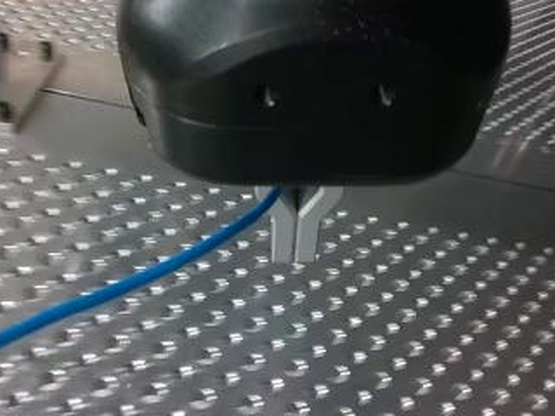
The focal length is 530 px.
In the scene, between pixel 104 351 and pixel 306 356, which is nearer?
pixel 104 351

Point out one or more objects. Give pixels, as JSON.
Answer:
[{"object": "blue cable", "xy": [82, 304]}]

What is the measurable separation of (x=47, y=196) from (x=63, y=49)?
160mm

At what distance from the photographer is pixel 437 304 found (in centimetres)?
28.7

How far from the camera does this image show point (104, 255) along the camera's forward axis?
0.26 m

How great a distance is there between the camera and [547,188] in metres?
0.41

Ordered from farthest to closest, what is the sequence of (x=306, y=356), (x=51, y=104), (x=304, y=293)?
(x=51, y=104) → (x=304, y=293) → (x=306, y=356)

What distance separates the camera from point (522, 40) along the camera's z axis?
634mm

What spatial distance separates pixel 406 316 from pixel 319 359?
0.192 feet

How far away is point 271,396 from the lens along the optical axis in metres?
0.22

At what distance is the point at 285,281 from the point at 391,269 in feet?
0.21

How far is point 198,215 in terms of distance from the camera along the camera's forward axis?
29.1cm

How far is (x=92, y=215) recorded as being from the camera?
0.27 metres

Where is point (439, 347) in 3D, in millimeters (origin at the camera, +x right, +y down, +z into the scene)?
(81, 70, 265)

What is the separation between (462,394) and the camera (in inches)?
9.75

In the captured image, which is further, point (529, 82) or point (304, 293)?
point (529, 82)

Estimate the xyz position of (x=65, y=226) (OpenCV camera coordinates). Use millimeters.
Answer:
(-108, 9, 263)

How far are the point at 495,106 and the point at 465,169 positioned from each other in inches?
4.87
